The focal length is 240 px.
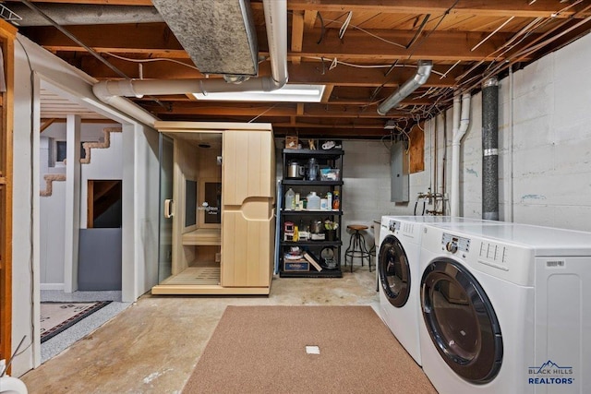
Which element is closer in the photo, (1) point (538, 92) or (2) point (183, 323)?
(1) point (538, 92)

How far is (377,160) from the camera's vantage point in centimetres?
412

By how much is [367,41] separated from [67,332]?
3375mm

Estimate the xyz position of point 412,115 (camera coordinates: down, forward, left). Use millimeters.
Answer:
(-1028, 3086, -1478)

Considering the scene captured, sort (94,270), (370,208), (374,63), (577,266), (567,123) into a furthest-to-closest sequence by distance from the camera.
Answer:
(370,208) > (94,270) > (374,63) > (567,123) > (577,266)

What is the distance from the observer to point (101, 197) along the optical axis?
10.7ft

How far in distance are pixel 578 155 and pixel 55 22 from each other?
3171 mm

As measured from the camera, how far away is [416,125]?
3.30 m

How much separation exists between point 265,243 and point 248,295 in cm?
63

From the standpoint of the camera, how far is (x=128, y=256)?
2654mm

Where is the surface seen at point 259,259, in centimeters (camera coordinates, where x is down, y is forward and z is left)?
(71, 277, 40)

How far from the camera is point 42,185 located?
3.02m

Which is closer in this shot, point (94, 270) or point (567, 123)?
point (567, 123)

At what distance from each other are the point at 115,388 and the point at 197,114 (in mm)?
2820

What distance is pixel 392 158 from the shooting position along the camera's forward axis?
394cm

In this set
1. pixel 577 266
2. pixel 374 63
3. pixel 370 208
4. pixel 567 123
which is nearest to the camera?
pixel 577 266

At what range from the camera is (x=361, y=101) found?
2650mm

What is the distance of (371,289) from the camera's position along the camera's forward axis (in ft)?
10.2

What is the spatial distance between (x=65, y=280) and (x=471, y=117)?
4.77 metres

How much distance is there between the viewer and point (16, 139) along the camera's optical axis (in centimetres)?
147

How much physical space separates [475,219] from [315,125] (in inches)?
89.0

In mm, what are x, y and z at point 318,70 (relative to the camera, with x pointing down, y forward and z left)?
(-1109, 2137, -198)

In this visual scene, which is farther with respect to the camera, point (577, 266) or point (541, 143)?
point (541, 143)
